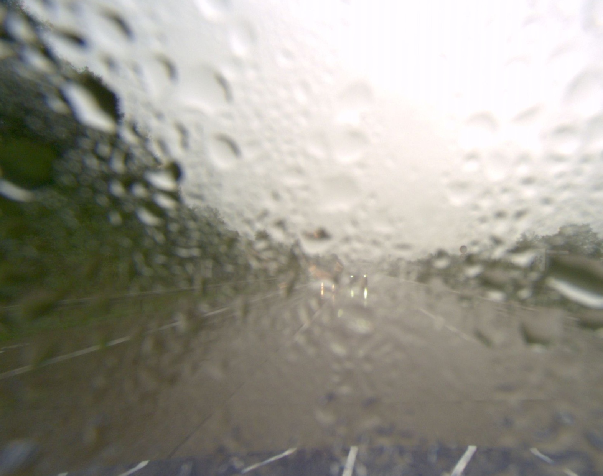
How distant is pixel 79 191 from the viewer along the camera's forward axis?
120 ft

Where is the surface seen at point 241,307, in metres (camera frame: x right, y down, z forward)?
(-2.64, 3.24, 16.52)

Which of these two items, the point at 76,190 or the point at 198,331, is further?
the point at 76,190

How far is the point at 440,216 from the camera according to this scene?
1263 inches

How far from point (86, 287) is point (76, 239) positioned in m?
4.70

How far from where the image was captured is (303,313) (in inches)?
524

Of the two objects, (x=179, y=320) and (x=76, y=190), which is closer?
(x=179, y=320)

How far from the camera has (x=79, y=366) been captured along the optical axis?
6.82 metres

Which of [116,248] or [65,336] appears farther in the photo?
[116,248]

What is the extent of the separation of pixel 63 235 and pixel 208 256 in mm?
17890

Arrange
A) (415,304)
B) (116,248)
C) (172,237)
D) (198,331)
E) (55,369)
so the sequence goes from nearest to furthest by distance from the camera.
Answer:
(55,369)
(198,331)
(415,304)
(116,248)
(172,237)

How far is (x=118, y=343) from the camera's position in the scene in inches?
345

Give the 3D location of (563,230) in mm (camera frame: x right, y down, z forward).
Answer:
(44995, -1497, 53933)

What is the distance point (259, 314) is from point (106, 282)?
1261cm

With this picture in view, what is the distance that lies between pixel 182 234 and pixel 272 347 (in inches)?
1016

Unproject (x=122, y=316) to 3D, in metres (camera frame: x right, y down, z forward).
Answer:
(-6.69, 3.08, 14.39)

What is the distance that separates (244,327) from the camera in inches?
414

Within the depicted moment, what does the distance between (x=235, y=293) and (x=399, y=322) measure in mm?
17809

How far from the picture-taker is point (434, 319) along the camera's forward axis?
10326 mm

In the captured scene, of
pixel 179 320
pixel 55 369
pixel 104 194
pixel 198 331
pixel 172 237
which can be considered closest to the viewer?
pixel 55 369

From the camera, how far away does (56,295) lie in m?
18.4

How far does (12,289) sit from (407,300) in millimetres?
15597

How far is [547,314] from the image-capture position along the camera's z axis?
10.1m
